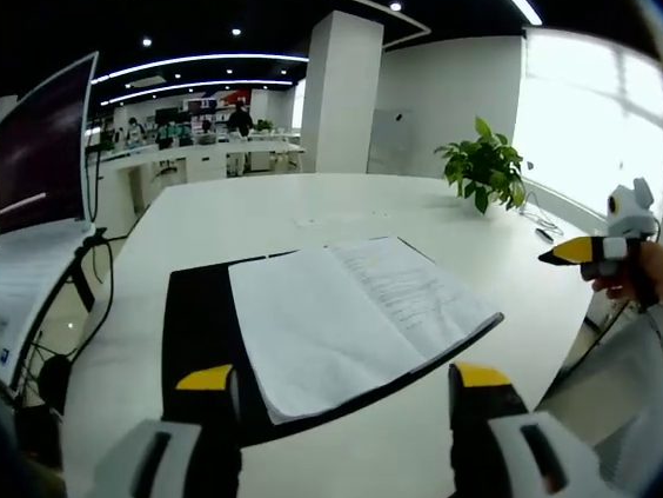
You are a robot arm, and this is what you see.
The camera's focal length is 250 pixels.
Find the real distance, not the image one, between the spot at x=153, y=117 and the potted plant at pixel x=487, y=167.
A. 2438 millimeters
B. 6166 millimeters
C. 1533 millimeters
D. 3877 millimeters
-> B. 6166 millimeters
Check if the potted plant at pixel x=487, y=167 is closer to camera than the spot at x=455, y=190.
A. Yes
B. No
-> A. Yes
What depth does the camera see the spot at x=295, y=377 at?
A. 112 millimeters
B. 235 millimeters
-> B. 235 millimeters
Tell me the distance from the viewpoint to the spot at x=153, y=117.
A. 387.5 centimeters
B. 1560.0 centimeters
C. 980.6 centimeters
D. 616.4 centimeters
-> A. 387.5 centimeters
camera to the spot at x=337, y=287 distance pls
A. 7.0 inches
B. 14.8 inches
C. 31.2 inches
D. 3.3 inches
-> B. 14.8 inches
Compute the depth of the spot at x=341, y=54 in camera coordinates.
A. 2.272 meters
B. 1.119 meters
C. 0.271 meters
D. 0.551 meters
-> A. 2.272 meters
